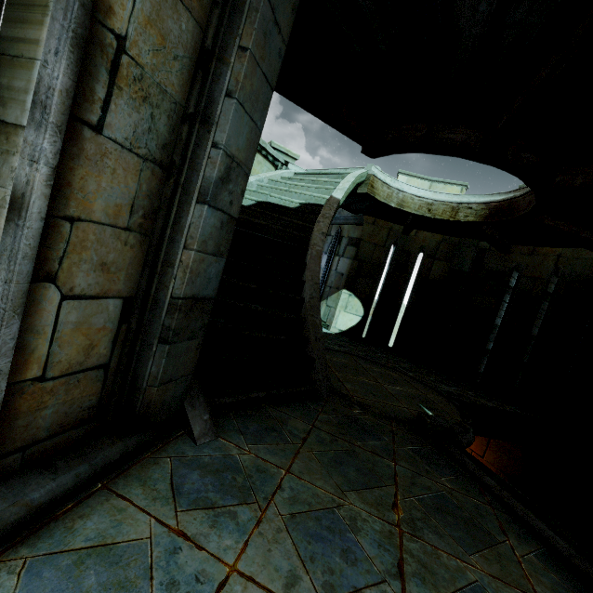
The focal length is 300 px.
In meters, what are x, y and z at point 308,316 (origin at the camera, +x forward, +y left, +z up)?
(4.83, -0.19, -0.32)

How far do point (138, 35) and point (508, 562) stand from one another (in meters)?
4.20

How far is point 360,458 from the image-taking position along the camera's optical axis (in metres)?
3.04

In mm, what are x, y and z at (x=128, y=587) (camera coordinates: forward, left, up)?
(1385, 780, -1355)

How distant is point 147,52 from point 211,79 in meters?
0.50

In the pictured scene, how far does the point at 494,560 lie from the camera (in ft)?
7.30

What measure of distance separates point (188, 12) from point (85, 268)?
161 cm

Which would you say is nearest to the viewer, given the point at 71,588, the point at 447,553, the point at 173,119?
the point at 71,588

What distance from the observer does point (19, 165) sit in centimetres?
125

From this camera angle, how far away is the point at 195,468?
7.33 feet

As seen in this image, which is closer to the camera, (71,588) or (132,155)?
(71,588)

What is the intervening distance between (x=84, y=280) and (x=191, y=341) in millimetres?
1006

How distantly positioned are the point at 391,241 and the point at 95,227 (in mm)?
9579

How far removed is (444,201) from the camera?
7083 mm

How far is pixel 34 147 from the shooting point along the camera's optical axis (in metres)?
1.25

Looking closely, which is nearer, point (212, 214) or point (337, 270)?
point (212, 214)

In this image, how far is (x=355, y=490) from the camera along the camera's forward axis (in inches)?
100.0

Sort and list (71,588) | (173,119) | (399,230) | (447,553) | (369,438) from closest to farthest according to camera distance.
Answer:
(71,588) < (173,119) < (447,553) < (369,438) < (399,230)

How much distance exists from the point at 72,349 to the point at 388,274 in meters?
9.53

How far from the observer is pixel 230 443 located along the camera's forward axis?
265 centimetres

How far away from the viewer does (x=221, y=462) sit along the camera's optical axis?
2385mm

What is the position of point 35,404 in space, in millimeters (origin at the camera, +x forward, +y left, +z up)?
(1623, 1421, -590)

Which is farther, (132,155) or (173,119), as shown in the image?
(173,119)
